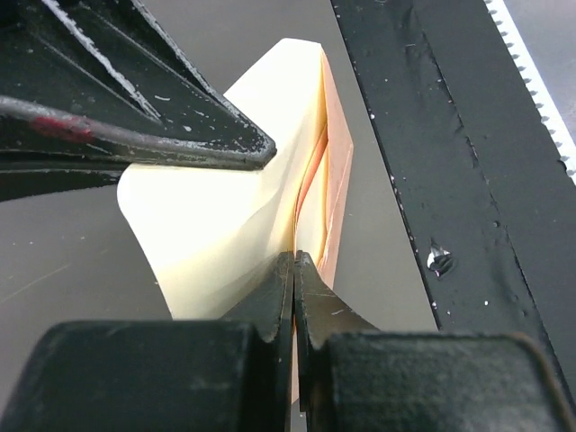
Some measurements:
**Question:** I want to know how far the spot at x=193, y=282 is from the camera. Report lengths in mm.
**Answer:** 104 mm

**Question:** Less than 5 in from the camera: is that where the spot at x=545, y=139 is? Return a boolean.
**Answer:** False

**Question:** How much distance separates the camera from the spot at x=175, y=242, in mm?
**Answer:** 96 mm

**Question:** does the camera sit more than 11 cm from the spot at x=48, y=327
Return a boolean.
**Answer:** True

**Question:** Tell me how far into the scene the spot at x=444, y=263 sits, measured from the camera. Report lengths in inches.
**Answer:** 9.4 in

